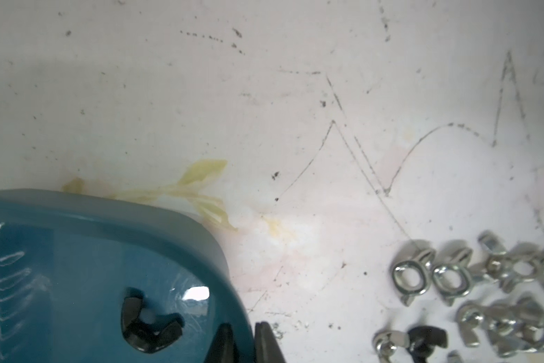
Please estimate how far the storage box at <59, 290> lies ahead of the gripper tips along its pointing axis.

41 mm

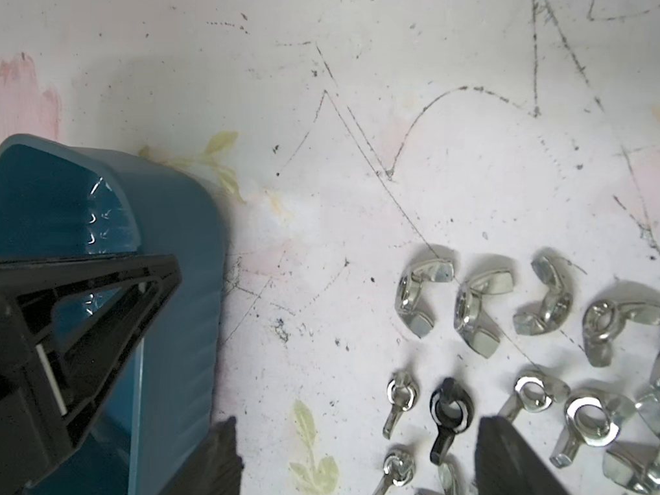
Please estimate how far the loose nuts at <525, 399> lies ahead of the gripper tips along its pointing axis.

72 mm

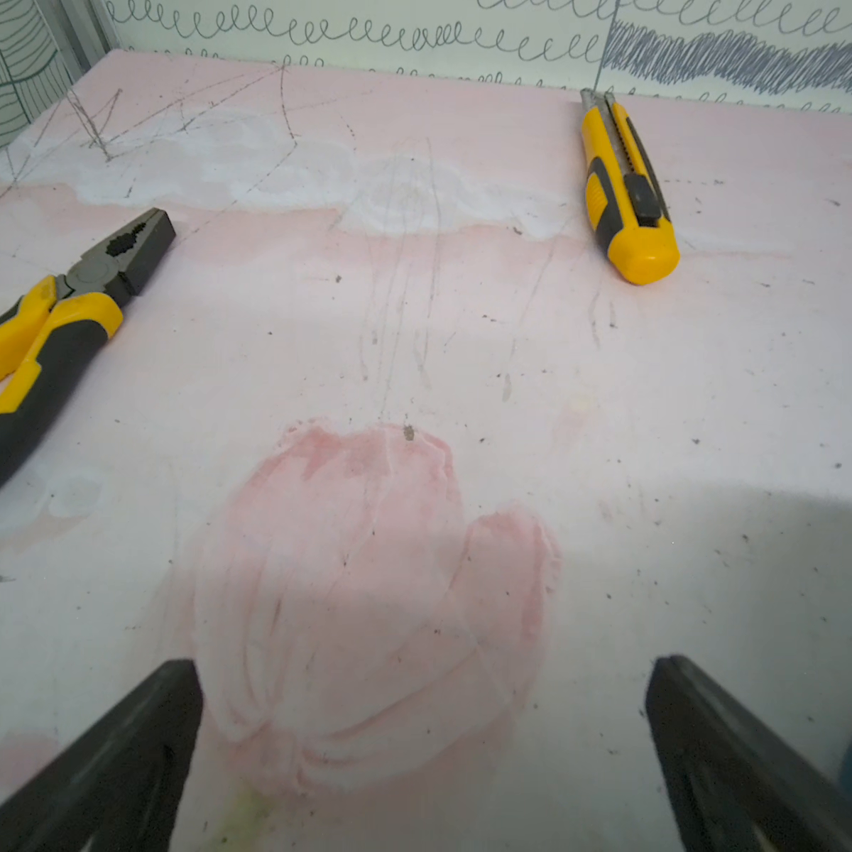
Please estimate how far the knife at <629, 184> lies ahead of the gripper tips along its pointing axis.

197 mm

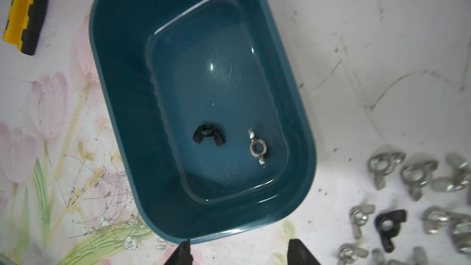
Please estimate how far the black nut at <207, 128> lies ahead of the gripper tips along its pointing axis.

134 mm

